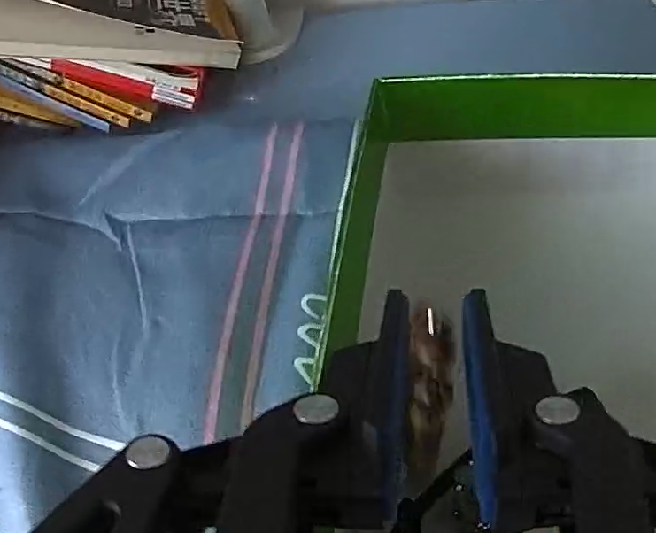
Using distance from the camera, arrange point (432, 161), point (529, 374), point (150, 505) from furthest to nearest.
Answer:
point (432, 161)
point (529, 374)
point (150, 505)

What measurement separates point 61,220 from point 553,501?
0.324 m

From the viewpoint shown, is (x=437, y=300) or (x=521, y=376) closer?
(x=521, y=376)

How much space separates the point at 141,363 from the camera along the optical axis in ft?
0.818

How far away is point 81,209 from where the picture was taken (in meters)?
0.317

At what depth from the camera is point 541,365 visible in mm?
92

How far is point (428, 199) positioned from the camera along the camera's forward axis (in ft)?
0.810

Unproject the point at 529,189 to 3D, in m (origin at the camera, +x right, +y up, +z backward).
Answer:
(0.093, 0.035, -0.237)

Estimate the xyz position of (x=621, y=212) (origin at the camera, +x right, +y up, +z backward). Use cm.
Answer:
(13.7, 2.2, -22.9)

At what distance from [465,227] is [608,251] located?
0.221 feet

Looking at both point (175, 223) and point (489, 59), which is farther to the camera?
point (489, 59)

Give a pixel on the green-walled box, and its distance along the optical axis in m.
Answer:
[636,111], 0.193 m

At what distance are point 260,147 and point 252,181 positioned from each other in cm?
2.4

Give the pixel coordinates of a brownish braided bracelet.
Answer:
(429, 385)

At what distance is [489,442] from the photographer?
0.078 m

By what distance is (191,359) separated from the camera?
0.801 ft

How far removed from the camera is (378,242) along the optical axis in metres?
0.215

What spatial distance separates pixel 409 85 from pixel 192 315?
14.6 cm

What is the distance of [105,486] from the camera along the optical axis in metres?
0.070
